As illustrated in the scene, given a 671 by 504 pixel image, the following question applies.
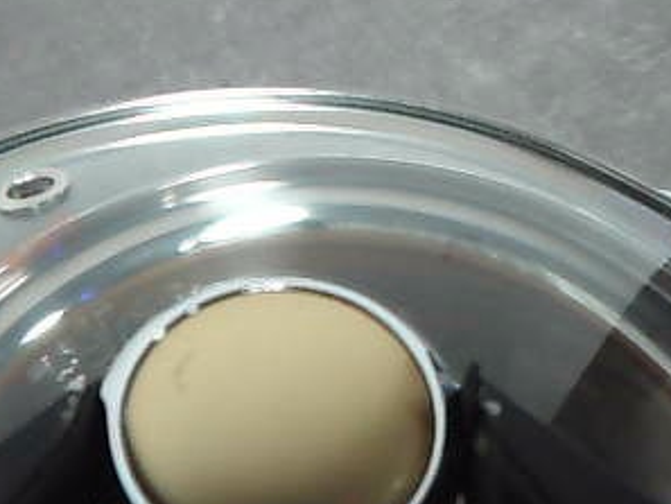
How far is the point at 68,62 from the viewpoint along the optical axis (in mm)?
515

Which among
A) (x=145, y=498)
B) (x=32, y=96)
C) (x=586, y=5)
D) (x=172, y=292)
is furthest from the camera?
(x=586, y=5)

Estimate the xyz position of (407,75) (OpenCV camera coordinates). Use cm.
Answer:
(3.6, -8.7, 50.6)

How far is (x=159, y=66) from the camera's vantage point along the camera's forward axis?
51.3 centimetres

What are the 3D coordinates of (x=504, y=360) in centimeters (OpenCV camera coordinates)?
(2.9, 1.9, 17.9)

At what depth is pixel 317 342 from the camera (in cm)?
12.5

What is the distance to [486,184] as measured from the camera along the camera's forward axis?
189mm

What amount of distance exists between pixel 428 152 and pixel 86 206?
0.213 feet

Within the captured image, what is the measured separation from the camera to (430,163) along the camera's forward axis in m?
0.193

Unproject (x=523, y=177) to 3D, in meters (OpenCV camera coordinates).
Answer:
(0.034, -0.014, 0.189)

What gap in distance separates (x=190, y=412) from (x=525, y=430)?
0.038 meters

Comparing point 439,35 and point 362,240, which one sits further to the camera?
point 439,35

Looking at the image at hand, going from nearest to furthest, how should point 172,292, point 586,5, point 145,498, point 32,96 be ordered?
point 145,498, point 172,292, point 32,96, point 586,5

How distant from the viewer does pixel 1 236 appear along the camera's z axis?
18.3cm

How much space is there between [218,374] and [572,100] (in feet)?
1.319

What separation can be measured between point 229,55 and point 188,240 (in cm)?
34.6

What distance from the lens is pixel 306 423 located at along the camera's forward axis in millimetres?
119

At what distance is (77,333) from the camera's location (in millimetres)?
174

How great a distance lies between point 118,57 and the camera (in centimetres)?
51.7

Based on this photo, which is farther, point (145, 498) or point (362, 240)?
point (362, 240)

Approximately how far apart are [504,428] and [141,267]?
3.46 inches

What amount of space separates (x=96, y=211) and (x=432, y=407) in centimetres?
9.0

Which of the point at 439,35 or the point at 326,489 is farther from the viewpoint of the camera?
the point at 439,35
